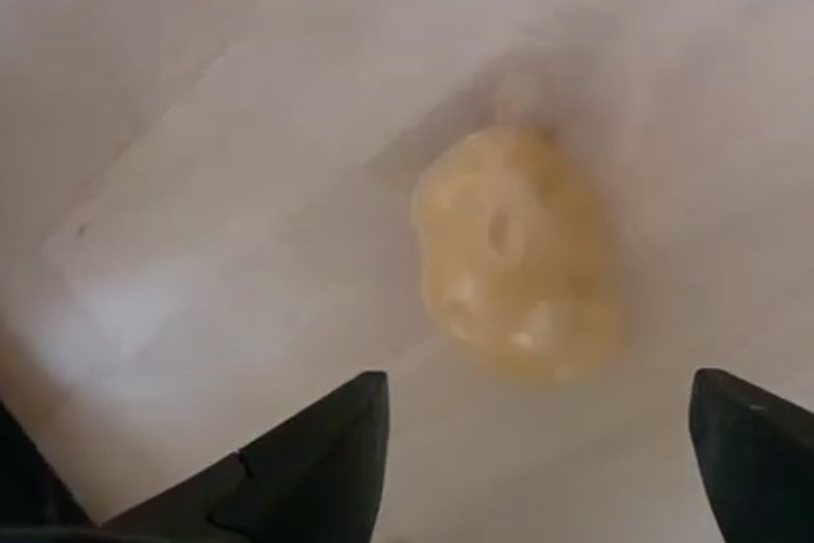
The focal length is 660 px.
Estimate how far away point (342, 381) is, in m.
0.184
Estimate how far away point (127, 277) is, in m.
0.193
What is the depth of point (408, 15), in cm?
15.3
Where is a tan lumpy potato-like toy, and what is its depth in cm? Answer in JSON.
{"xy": [517, 247], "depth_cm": 13.2}
